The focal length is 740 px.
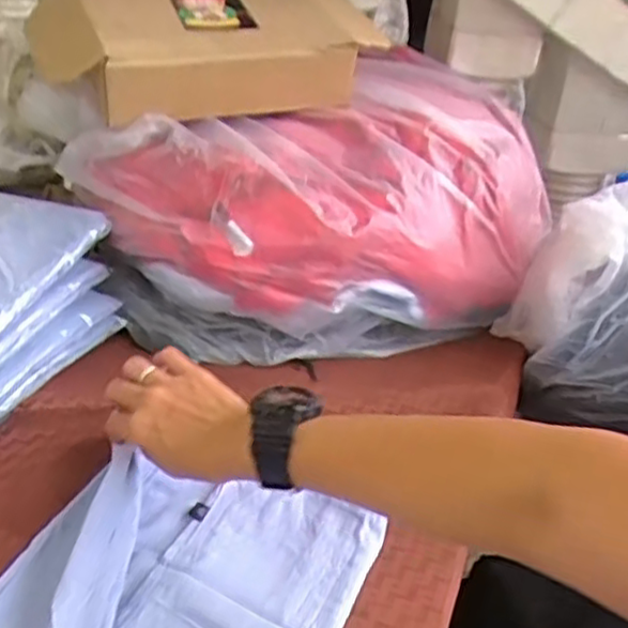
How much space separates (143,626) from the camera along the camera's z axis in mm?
519

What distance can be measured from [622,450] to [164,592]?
34.6 cm

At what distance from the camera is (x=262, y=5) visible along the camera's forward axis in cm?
86.6

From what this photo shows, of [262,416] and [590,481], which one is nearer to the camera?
[590,481]

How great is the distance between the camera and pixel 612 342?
0.769 m

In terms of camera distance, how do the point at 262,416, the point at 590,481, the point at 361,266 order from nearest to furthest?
the point at 590,481 → the point at 262,416 → the point at 361,266

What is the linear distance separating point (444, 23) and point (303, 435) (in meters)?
0.854

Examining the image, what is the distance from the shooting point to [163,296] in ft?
2.534

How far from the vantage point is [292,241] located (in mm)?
701

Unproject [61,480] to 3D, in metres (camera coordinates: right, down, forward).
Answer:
(-0.229, 0.151, 0.670)

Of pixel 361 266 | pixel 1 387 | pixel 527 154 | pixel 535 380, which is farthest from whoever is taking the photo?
pixel 527 154

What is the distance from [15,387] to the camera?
68.1cm

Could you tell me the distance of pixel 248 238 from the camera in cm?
69.7

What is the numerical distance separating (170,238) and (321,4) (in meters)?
0.369

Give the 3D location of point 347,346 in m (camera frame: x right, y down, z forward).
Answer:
(0.035, 0.034, 0.795)

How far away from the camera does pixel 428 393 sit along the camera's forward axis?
2.572 ft

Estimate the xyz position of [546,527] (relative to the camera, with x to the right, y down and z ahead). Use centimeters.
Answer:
(11.5, 10.6, 37.0)

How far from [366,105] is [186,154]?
0.215 metres

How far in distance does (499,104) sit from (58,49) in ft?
1.775

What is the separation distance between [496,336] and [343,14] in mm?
412

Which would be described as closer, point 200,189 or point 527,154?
point 200,189

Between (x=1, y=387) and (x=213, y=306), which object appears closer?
(x=1, y=387)

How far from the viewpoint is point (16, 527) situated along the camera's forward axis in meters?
0.602
